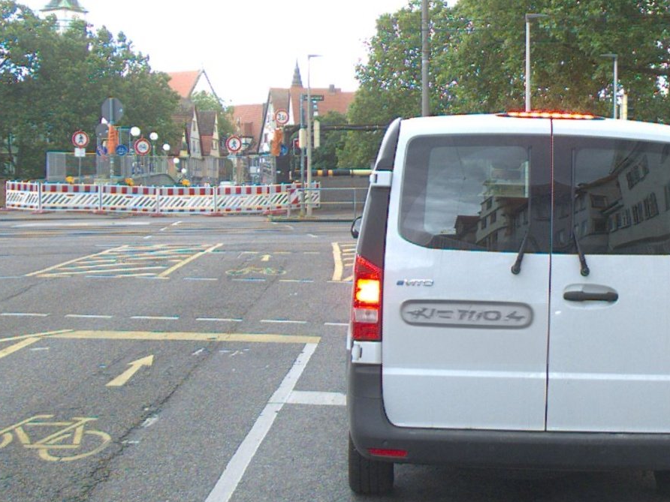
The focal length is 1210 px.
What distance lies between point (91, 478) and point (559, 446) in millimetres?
2697

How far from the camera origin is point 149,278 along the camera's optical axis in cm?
1830

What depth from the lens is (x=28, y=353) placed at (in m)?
11.2

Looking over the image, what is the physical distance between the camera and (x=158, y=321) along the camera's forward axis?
13271mm

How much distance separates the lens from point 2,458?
282 inches

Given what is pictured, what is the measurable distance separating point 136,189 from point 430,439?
42.4m

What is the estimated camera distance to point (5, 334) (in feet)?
40.1

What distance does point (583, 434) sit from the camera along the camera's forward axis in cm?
537

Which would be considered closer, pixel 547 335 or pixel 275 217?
pixel 547 335

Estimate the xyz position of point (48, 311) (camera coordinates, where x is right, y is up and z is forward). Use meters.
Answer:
(-3.15, -0.64, 14.00)

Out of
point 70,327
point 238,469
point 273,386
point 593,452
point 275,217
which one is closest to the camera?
point 593,452

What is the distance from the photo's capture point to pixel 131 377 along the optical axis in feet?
32.4

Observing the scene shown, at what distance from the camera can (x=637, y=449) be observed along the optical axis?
530cm

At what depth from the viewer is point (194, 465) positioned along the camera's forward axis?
275 inches

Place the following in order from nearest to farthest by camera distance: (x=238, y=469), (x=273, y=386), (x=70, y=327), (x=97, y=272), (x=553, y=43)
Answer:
1. (x=238, y=469)
2. (x=273, y=386)
3. (x=70, y=327)
4. (x=97, y=272)
5. (x=553, y=43)

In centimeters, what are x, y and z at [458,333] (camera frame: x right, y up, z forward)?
(55, -35, 539)

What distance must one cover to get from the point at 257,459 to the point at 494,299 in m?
2.25

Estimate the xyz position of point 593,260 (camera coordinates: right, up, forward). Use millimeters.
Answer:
(1149, -45, 5322)

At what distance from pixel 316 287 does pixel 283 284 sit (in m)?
0.64

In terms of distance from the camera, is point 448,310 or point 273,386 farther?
point 273,386

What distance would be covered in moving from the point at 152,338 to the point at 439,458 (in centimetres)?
705

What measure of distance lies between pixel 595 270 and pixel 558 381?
1.65ft

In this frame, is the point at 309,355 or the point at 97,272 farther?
the point at 97,272
